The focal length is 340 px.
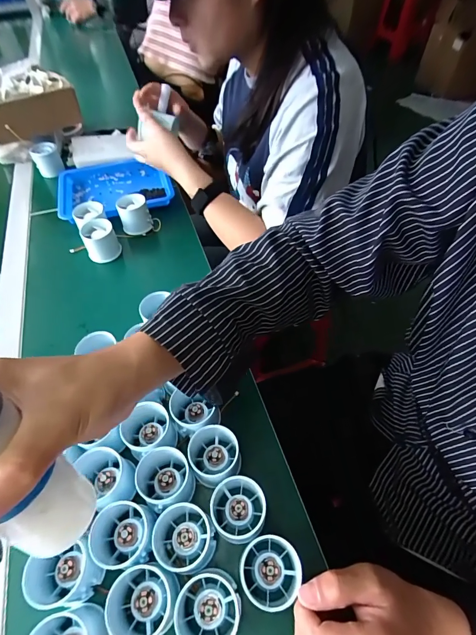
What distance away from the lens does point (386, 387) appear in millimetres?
571

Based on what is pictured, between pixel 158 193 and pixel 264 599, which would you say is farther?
pixel 158 193

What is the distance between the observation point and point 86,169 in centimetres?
73.3

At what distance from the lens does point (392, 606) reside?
257mm

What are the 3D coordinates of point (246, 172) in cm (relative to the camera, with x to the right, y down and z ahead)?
(1.5, -26.3, 60.9)

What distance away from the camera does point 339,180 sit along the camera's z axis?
0.53m

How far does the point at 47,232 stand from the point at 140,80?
1268 mm

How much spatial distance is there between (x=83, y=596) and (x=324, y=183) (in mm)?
568

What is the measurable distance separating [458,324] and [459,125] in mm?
284

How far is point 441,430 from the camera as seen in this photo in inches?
18.24

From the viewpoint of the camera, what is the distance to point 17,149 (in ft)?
2.58

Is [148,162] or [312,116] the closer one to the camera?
[312,116]

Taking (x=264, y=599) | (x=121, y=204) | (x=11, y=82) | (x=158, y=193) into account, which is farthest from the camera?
(x=11, y=82)

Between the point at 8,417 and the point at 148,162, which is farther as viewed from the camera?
the point at 148,162

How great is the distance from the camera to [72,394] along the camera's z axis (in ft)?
0.66

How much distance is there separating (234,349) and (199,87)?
1.39 m

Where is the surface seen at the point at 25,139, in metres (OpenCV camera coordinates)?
(-0.493, -0.412, 0.779)

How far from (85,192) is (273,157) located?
1.414 feet

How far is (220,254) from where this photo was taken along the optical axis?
0.87m

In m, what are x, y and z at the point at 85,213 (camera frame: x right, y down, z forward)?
(-0.278, -0.189, 0.609)

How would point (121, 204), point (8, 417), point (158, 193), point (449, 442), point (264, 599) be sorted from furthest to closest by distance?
1. point (158, 193)
2. point (121, 204)
3. point (449, 442)
4. point (264, 599)
5. point (8, 417)

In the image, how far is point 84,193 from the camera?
712 mm

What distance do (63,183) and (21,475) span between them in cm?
72.2
